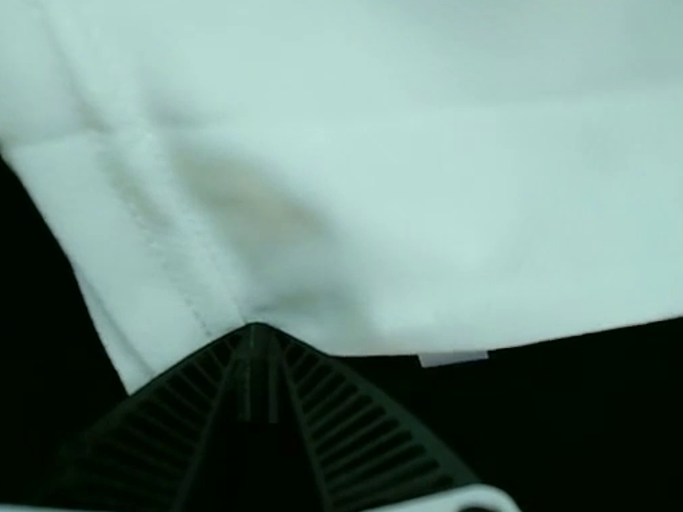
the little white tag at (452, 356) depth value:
6.1 inches
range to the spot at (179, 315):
5.7 inches
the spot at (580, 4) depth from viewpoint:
5.9 inches
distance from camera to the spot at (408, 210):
5.8 inches
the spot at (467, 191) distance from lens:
6.0 inches
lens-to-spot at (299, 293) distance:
5.8 inches
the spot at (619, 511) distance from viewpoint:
6.3 inches
